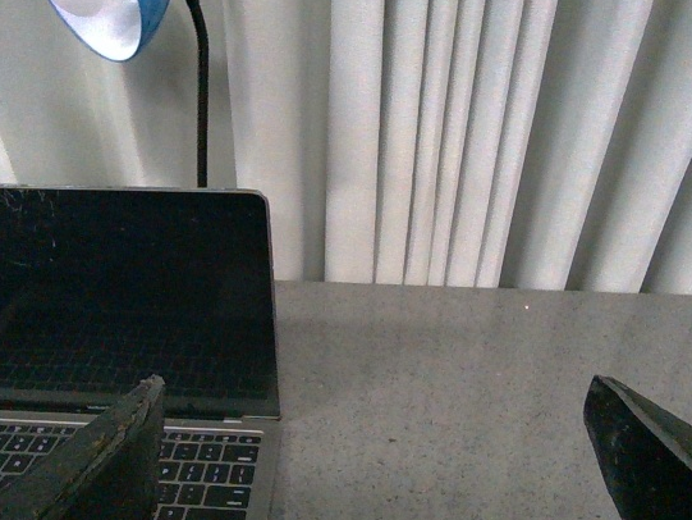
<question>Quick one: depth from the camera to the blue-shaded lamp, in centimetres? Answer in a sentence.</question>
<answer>It's about 35.5 centimeters away.</answer>
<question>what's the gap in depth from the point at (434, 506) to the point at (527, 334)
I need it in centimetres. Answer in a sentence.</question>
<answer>That's about 18.9 centimeters.</answer>
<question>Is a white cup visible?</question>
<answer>no</answer>
